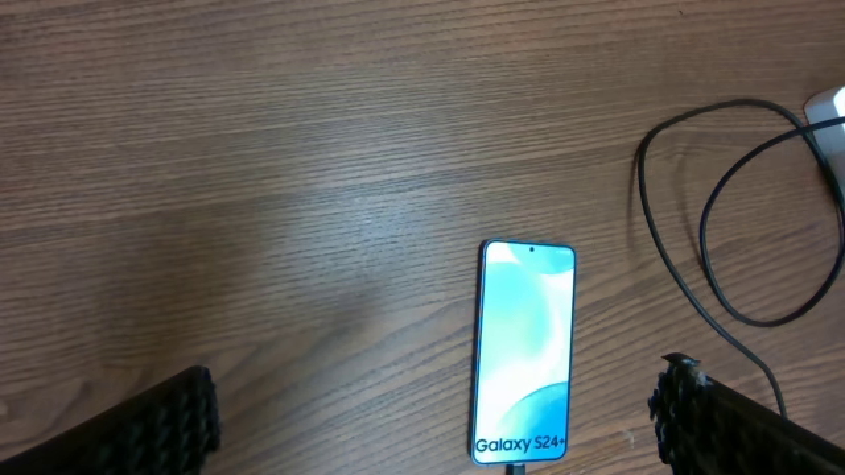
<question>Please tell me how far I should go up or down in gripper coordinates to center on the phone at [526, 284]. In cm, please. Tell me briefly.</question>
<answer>It's 9.3 centimeters down in the gripper's frame.</answer>
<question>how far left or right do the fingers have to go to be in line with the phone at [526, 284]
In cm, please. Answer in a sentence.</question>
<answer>With respect to the gripper tips, the lateral displacement of the phone at [526, 284] is 7.4 centimeters to the right.</answer>
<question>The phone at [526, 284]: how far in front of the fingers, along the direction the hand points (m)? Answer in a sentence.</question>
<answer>In the pointing direction, the distance still to close between the jaws and the phone at [526, 284] is 0.192 meters.</answer>
